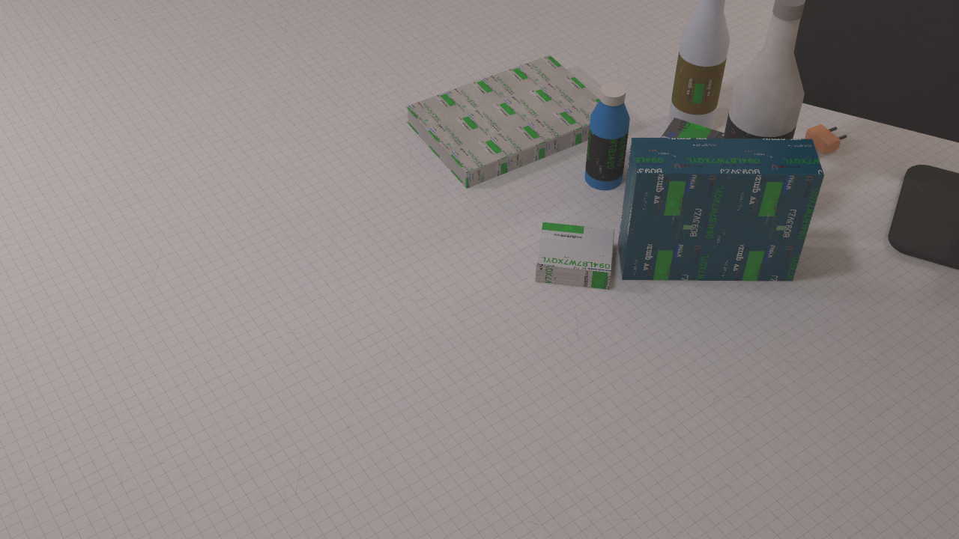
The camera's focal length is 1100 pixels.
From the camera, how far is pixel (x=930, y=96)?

4.0 ft

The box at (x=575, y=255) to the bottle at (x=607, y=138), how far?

0.5 ft

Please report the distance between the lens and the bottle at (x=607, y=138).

4.3 ft

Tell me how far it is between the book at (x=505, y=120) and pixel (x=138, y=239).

1.6 ft

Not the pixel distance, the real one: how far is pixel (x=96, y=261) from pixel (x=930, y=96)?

3.2 ft

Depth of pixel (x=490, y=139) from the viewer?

4.6 ft

